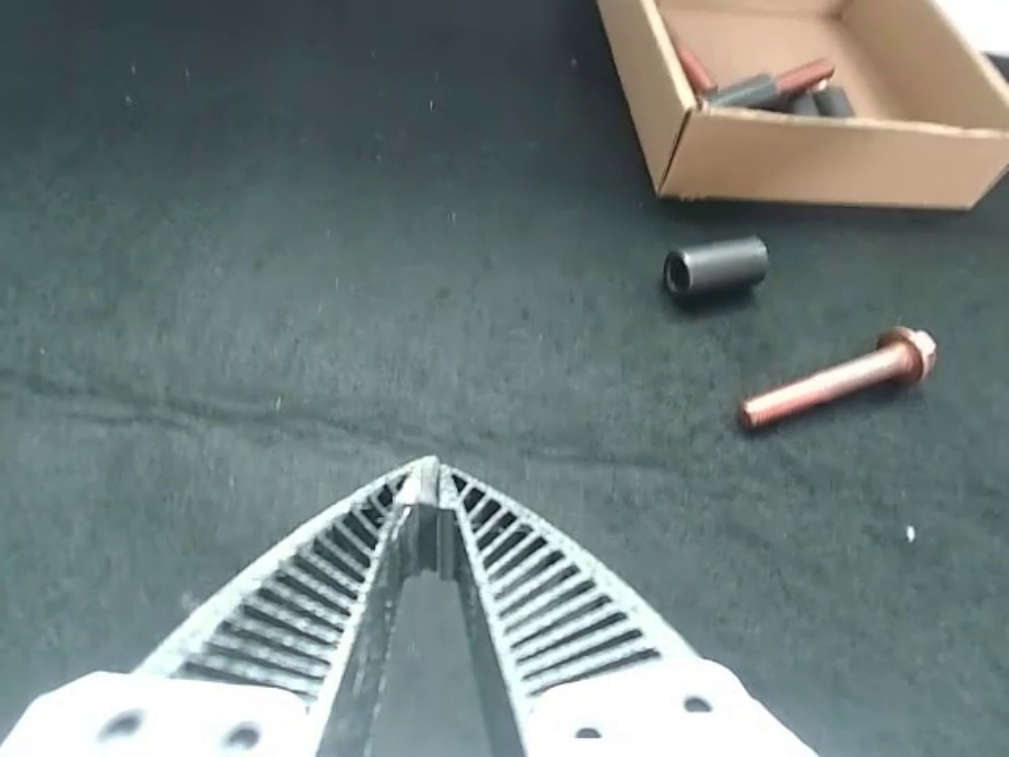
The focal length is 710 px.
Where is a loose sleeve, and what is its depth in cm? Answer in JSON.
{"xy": [718, 267], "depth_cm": 24.7}
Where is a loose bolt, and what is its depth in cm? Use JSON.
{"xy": [839, 379], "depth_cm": 23.4}
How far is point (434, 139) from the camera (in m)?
0.280
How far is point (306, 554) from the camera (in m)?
0.099
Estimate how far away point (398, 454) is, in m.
0.201
